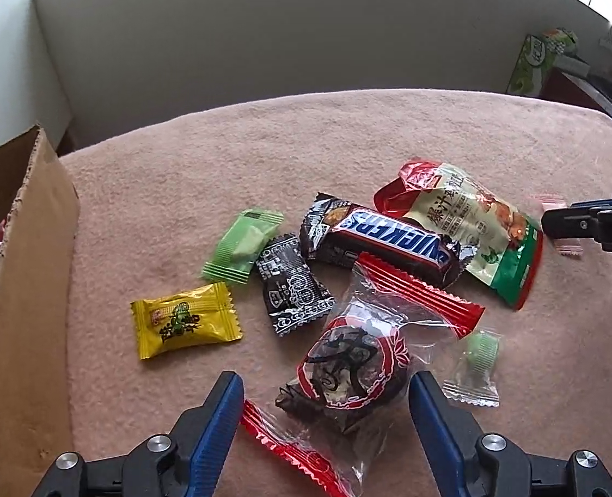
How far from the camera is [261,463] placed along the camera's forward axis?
103mm

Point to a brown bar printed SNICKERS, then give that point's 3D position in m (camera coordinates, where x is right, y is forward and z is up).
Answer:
(382, 242), at (0.033, 0.142, 0.003)

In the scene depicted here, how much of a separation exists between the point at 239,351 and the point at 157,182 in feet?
0.405

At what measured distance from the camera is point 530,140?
0.790ft

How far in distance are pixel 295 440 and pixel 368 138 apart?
18.9cm

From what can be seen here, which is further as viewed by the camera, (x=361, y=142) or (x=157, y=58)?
(x=157, y=58)

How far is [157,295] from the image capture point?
0.482 ft

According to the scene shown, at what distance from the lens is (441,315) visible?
0.387 ft

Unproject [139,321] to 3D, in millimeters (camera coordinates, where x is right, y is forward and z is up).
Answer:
(-74, 134, -30)

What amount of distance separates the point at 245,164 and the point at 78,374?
15.0 centimetres

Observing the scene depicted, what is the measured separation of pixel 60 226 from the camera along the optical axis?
0.490 ft

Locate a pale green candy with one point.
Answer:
[243, 247]

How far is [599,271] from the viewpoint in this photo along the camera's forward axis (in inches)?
6.23

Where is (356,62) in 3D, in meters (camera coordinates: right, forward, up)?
(0.103, 0.648, 0.409)

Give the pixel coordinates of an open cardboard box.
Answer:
(28,277)

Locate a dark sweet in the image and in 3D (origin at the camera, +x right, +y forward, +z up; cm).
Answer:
(349, 370), at (1.4, 10.1, -3.9)

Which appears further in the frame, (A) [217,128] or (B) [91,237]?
(A) [217,128]

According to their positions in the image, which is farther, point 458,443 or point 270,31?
point 270,31

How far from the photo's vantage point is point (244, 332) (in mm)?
137

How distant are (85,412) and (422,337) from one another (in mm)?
146

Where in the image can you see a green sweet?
(477, 364)

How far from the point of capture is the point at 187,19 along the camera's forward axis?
48.1cm
